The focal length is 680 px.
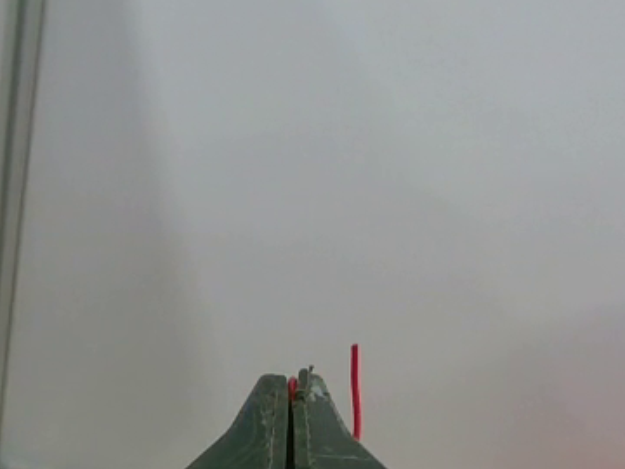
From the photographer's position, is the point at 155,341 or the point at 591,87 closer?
the point at 591,87

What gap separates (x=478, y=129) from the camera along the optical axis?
0.758 metres

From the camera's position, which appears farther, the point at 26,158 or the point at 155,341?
the point at 155,341

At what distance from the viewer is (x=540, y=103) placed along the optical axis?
2.461ft

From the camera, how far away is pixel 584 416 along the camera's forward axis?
0.899 meters

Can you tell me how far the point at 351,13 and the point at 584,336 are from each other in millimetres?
485

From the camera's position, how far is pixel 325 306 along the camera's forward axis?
830mm

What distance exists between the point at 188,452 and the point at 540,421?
1.578 ft

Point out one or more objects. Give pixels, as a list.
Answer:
- long thin red wire [355, 391]

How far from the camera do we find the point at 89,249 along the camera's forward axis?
31.33 inches

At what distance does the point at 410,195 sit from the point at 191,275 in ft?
0.898

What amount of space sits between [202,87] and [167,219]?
0.510 feet

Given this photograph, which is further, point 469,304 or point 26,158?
point 469,304

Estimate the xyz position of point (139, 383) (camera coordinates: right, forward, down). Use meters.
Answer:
(-0.226, 0.865, 0.194)

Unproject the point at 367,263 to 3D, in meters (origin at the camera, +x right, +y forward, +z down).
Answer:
(0.065, 0.811, 0.035)

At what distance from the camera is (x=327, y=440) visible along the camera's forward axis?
100mm

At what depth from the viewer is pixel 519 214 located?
31.24 inches

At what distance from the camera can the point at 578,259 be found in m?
0.815
